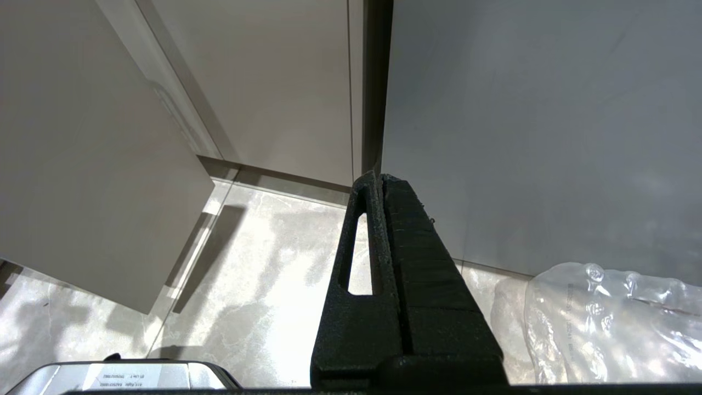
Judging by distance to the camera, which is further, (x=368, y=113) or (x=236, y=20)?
(x=368, y=113)

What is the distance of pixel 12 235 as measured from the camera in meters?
0.413

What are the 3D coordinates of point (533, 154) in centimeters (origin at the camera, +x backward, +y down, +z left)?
(-46.7, -5.8, -23.7)

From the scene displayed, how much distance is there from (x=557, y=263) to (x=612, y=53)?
1.747 ft

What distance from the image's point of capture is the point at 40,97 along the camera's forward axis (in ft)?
1.338

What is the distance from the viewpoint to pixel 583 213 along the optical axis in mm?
549

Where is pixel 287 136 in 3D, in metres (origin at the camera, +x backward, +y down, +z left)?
(-0.724, -0.126, 0.135)

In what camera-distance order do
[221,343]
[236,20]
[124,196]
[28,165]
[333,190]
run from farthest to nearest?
[333,190] → [221,343] → [124,196] → [236,20] → [28,165]

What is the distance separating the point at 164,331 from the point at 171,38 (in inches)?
24.80

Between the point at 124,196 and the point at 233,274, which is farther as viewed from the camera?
the point at 233,274

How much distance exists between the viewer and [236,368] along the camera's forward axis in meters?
0.768

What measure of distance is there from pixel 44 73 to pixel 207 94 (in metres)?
0.273

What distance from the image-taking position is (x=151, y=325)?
2.670 ft

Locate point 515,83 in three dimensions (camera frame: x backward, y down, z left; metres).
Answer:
(-0.378, -0.124, -0.173)

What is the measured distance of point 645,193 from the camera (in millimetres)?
470

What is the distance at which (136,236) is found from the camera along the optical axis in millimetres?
624

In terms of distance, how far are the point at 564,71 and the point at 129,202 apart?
2.114ft

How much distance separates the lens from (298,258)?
33.92 inches

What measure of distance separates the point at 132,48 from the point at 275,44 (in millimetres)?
273

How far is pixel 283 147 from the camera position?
768 millimetres

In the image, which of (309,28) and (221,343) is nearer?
(309,28)

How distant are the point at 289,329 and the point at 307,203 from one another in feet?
1.006

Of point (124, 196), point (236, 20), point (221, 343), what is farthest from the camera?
point (221, 343)
